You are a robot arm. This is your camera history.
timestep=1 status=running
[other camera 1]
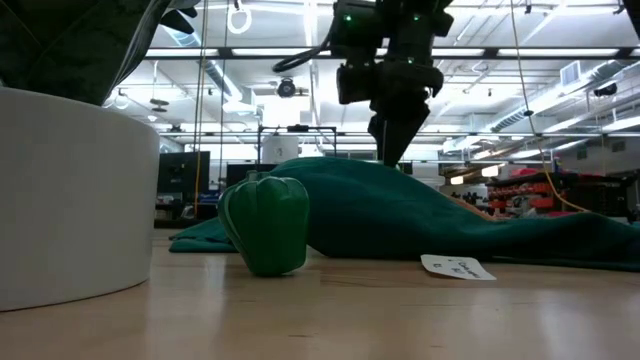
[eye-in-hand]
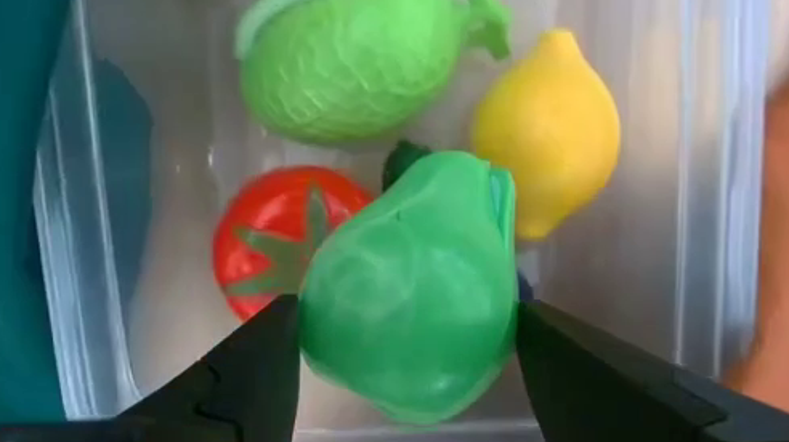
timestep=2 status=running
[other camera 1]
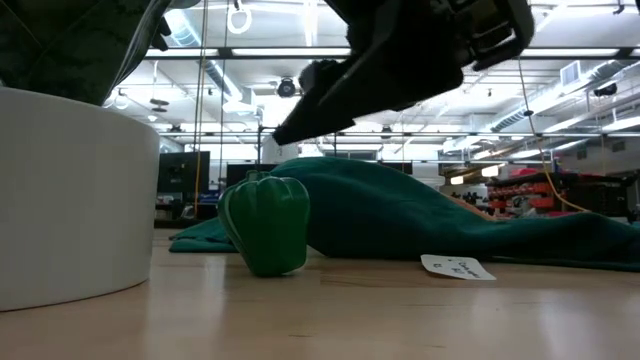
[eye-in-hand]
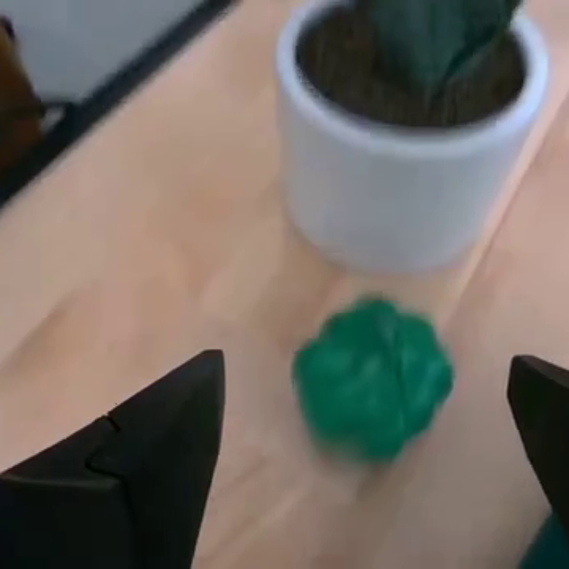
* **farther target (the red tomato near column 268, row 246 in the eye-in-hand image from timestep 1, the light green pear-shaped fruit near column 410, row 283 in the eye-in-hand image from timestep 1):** the red tomato
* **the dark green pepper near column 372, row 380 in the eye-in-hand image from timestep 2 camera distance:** 6 inches
